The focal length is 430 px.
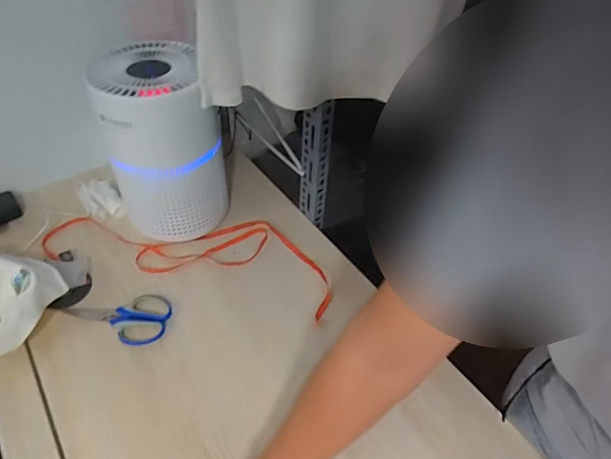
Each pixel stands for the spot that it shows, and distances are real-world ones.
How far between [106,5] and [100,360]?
23.71 inches

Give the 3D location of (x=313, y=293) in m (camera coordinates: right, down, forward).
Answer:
(0.015, 0.112, 0.757)

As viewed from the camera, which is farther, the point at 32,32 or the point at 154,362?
the point at 32,32

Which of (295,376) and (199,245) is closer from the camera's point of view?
(295,376)

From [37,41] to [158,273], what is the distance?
0.493 metres

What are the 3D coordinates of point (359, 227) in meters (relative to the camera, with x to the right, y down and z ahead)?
(0.127, -0.006, 1.019)

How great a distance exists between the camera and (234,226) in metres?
0.852

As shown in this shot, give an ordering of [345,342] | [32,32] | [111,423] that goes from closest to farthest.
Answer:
[345,342]
[111,423]
[32,32]

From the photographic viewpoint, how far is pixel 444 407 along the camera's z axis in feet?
2.012

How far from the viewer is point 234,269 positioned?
31.11 inches

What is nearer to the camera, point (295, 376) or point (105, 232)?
point (295, 376)

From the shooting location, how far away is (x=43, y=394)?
61.6 cm

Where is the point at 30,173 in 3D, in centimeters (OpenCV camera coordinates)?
(-56.7, -11.5, 89.3)

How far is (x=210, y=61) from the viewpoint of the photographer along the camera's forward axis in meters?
0.607

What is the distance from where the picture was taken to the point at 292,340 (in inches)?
27.79

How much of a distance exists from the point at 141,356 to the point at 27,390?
155 mm

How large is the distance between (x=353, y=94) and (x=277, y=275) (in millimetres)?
339

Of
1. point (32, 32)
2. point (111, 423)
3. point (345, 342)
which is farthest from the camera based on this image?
point (32, 32)

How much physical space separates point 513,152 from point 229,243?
0.513 meters

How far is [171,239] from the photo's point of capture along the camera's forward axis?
0.820 meters

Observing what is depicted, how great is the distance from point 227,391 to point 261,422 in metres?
0.067

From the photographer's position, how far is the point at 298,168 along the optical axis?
83.9 cm

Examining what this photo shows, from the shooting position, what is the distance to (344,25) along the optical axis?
60.1 centimetres
